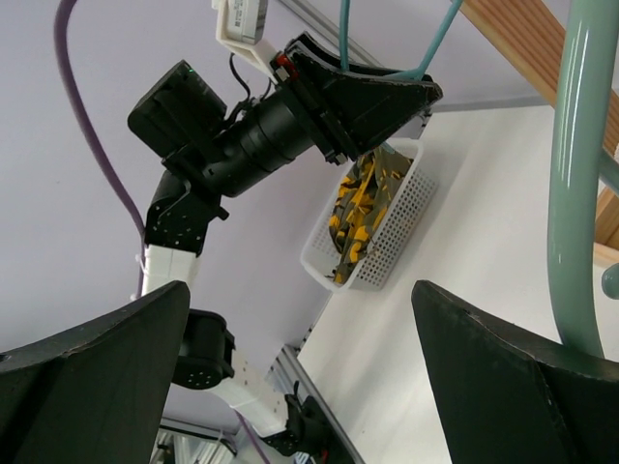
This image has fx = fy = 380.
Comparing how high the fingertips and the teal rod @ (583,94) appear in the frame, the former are lower.
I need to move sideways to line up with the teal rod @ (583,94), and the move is 2.4 in to the right.
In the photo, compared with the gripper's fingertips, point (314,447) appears lower.
